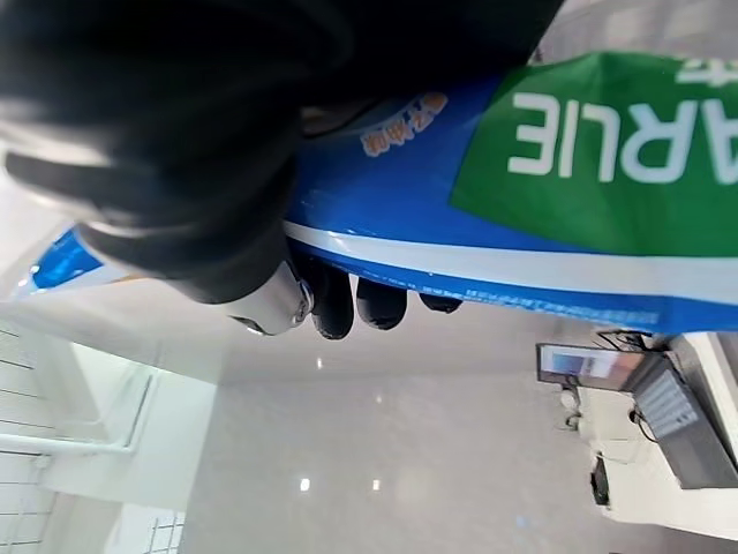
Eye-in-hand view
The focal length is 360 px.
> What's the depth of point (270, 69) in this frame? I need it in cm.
Roughly 6.1 centimetres.
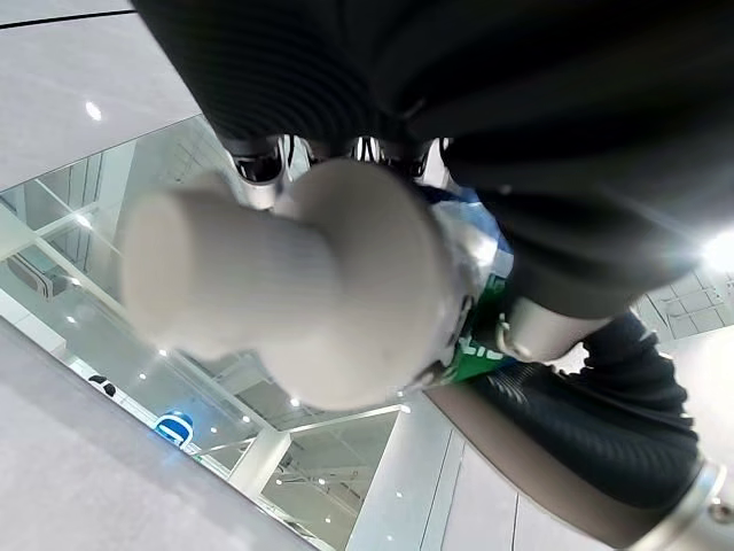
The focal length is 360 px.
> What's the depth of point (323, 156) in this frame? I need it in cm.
Roughly 11.1 centimetres.
